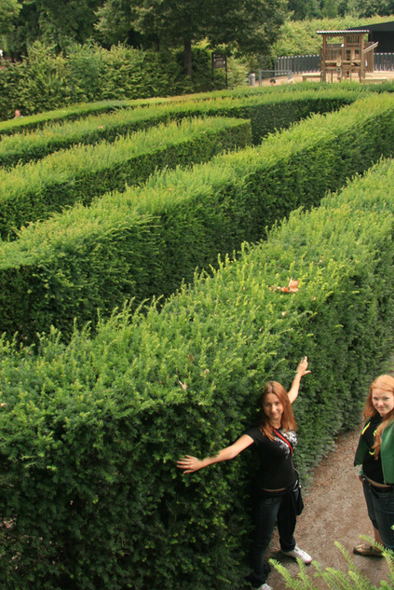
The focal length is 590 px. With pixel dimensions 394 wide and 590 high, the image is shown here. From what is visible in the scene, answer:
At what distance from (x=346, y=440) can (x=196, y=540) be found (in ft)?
9.33

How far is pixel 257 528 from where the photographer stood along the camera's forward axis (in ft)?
14.5

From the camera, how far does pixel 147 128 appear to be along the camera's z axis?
17.4 m

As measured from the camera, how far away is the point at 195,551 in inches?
167

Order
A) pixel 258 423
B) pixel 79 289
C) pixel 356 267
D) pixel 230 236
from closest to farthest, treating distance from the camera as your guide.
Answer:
1. pixel 258 423
2. pixel 356 267
3. pixel 79 289
4. pixel 230 236

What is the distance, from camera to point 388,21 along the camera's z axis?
56211 millimetres

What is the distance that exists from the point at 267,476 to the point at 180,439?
881 millimetres

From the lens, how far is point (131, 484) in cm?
379

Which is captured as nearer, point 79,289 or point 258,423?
point 258,423

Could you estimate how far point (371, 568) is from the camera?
479 centimetres

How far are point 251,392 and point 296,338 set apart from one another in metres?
0.80

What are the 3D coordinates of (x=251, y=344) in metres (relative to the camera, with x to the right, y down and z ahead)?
(0.40, 0.37, 4.39)

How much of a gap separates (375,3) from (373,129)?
2623 inches

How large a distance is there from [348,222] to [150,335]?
3.61 meters

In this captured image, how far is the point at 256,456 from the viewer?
14.6ft

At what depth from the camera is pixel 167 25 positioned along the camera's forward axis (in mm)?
32717

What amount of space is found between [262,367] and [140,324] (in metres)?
1.12

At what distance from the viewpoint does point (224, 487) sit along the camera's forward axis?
414 centimetres

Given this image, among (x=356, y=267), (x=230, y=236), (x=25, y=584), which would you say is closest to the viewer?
(x=25, y=584)

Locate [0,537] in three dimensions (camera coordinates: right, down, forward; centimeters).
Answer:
(-116, 143, 351)

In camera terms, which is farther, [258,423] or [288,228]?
[288,228]

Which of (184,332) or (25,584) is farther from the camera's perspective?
(184,332)

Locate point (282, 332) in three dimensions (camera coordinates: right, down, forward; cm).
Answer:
(68, 30, 468)
